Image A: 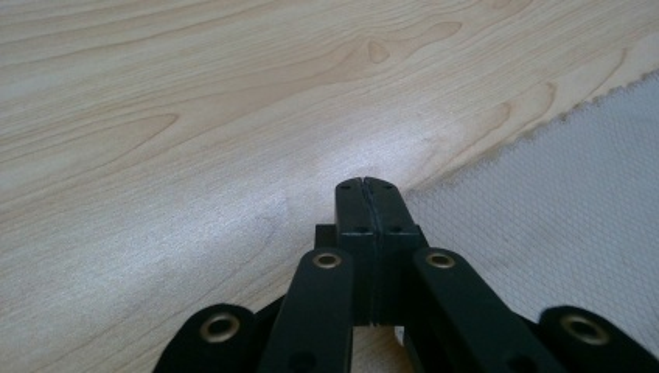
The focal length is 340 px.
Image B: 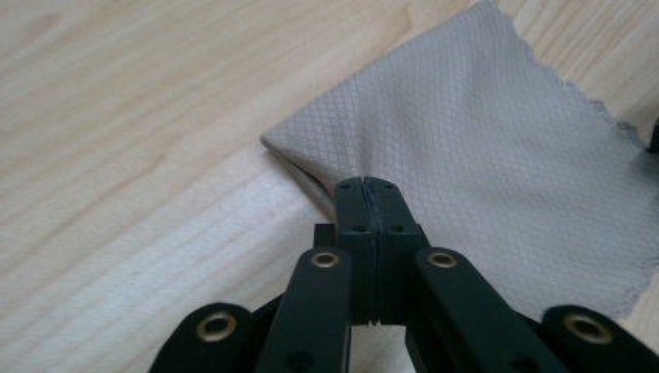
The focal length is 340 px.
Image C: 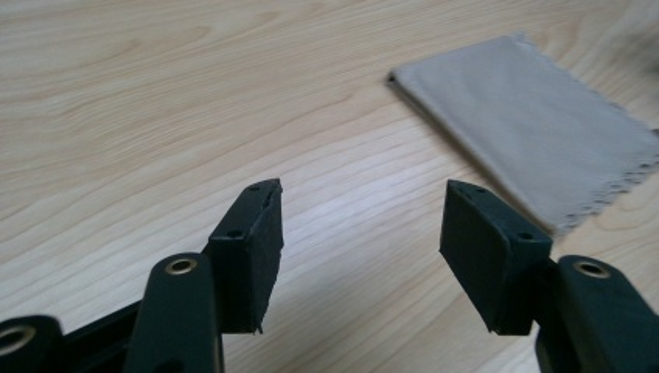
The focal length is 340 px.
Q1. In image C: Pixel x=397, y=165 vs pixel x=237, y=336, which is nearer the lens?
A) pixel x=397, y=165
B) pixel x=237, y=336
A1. B)

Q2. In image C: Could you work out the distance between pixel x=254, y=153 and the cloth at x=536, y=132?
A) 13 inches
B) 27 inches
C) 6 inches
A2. C)

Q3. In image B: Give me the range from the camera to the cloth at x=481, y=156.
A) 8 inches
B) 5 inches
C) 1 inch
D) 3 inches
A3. B)

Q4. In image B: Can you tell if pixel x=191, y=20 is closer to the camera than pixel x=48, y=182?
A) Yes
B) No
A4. B)

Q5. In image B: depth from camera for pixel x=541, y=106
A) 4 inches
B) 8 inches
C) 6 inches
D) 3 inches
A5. C)

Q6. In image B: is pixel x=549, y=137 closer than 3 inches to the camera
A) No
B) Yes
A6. A)

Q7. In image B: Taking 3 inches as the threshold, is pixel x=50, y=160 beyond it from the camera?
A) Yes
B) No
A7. A)

